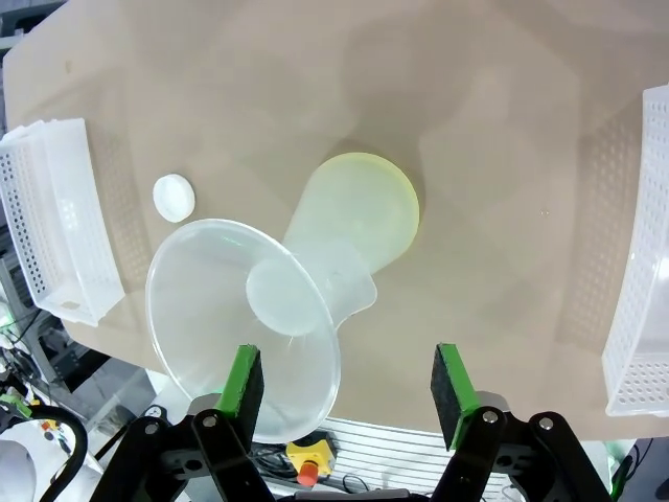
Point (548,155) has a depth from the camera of 27 cm.
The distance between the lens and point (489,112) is 27 cm.
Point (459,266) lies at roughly 33 cm from the camera.
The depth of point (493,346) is 35 cm.
